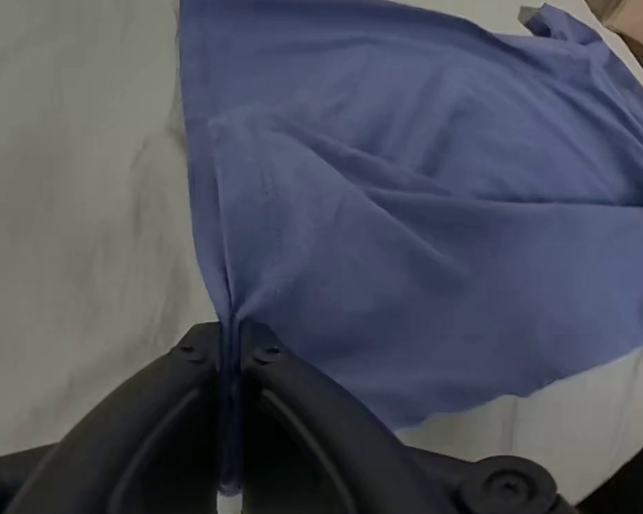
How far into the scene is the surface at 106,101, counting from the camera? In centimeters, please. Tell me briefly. The range from the camera to the surface at 106,101 is 22.1 centimeters.
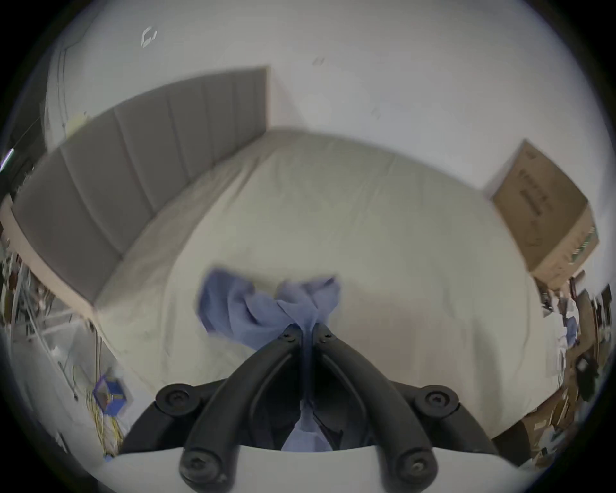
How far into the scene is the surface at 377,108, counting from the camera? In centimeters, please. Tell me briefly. The range from the camera to the surface at 377,108 is 70.4 centimeters.
